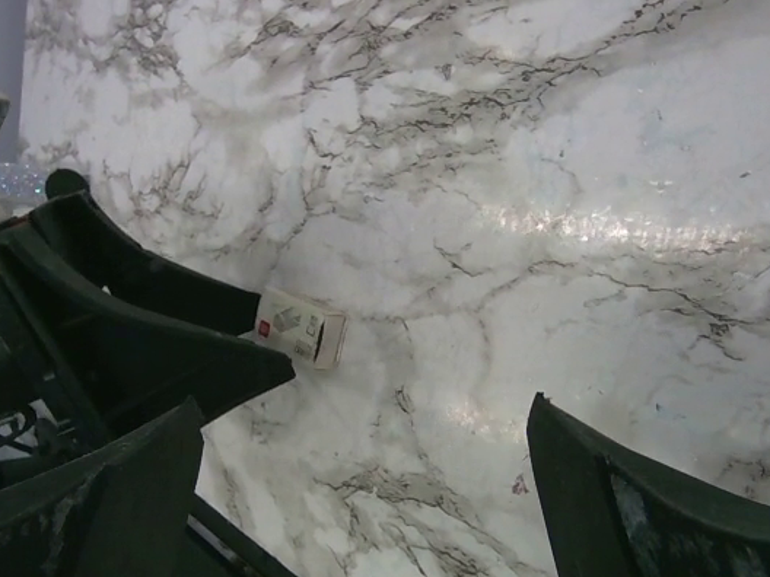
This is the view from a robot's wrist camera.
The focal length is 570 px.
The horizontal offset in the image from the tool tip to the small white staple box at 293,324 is 4.2 cm to the left.
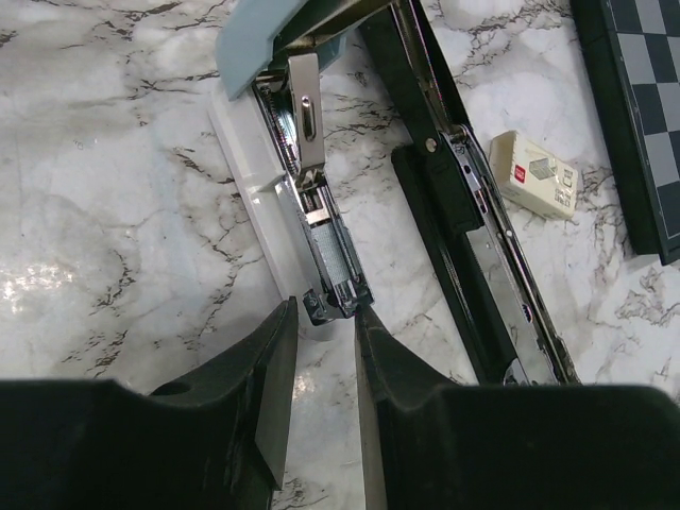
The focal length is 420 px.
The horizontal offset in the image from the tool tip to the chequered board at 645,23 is 22.3 cm to the right.
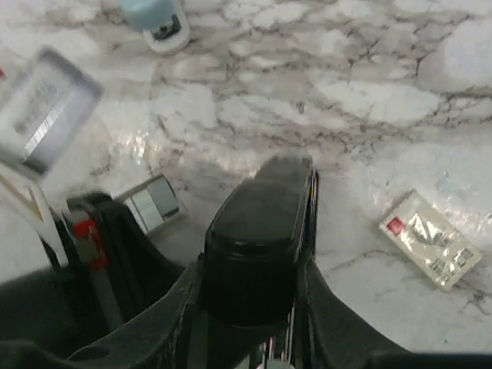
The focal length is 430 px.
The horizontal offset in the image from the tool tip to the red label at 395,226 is 7.9 cm to the right.
